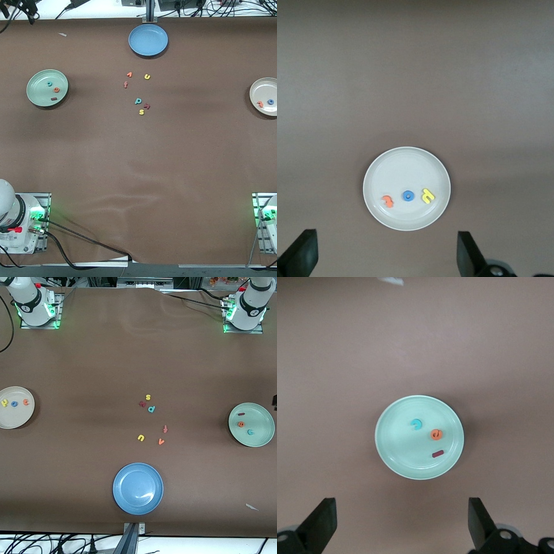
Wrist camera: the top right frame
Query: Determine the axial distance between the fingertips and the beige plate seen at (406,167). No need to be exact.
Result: 0.39 m
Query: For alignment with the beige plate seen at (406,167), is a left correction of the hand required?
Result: No
